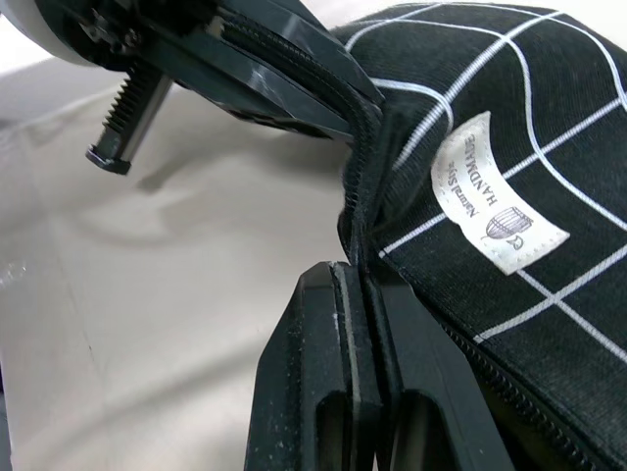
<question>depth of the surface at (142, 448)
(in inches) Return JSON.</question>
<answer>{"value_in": 4.2}</answer>
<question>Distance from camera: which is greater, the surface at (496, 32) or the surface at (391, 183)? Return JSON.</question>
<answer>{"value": "surface at (496, 32)"}</answer>
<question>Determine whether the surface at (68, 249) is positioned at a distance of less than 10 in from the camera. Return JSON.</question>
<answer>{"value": true}</answer>
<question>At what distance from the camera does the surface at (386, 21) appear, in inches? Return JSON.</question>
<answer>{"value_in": 4.8}</answer>
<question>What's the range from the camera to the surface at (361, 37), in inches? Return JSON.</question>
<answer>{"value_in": 4.4}</answer>
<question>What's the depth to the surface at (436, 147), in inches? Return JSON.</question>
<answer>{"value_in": 4.0}</answer>
